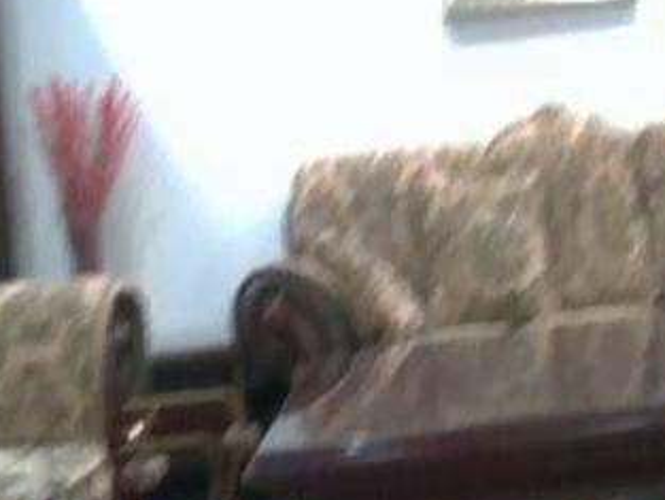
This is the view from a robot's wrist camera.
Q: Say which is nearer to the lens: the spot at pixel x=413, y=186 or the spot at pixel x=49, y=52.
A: spot at pixel x=413, y=186
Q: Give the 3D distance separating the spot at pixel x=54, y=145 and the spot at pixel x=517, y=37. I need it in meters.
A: 1.79
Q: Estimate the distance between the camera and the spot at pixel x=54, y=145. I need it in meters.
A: 2.58
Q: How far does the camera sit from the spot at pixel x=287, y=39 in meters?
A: 2.77
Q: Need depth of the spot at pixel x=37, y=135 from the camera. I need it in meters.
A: 2.80
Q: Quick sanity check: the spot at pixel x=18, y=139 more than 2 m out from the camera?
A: Yes
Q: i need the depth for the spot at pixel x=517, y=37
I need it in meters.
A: 2.73
